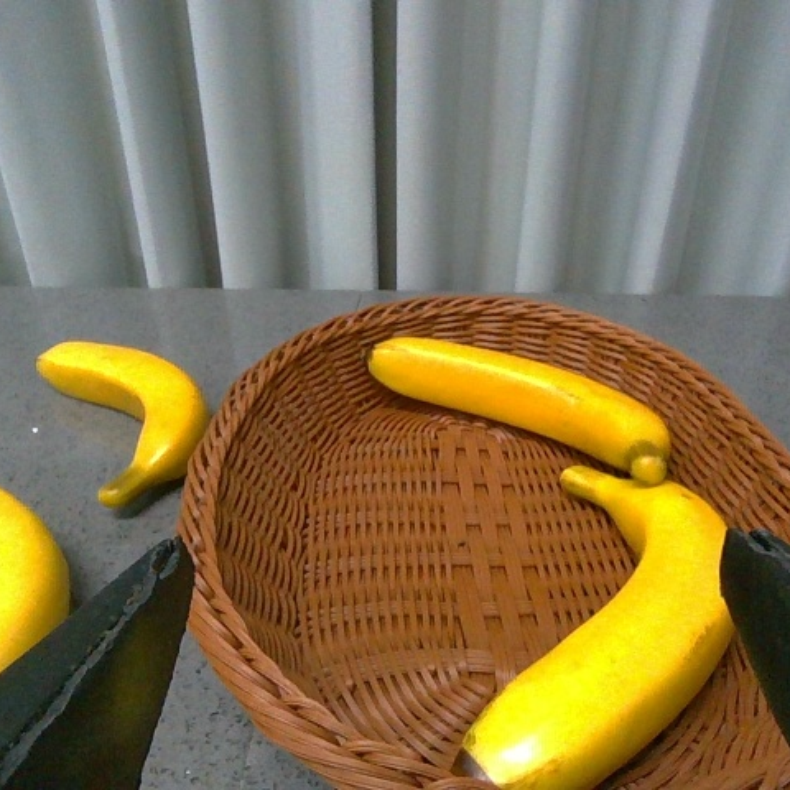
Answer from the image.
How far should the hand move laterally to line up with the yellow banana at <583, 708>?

5.1 centimetres to the right

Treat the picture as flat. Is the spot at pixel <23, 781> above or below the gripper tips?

below

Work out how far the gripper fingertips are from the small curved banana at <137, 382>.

34.2 centimetres

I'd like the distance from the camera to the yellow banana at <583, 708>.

19.4 centimetres

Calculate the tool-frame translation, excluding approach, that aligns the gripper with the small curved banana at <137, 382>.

16.0 centimetres to the left / 12.0 centimetres down

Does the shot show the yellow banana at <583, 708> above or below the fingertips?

below

